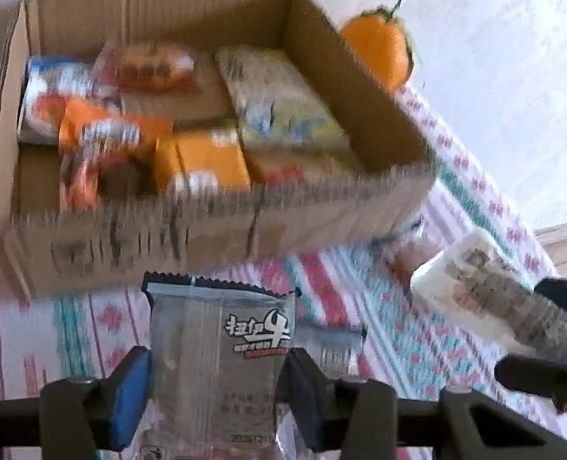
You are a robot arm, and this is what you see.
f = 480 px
- the cardboard box near <213, 231> depth from viewpoint: 24.0cm
- spatial distance point <6, 306> to the white printed pouch near <477, 289>: 24.6cm
- range to point <437, 52>: 55.4cm
